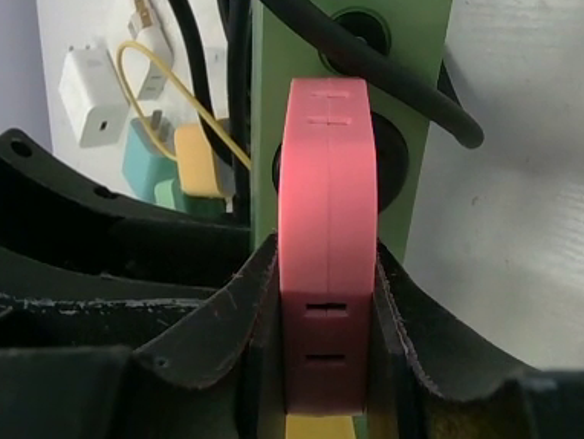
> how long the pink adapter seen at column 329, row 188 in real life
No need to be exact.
70 millimetres.
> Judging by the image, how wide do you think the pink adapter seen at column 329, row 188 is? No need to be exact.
16 millimetres.
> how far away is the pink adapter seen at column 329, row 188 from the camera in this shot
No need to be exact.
101 millimetres.
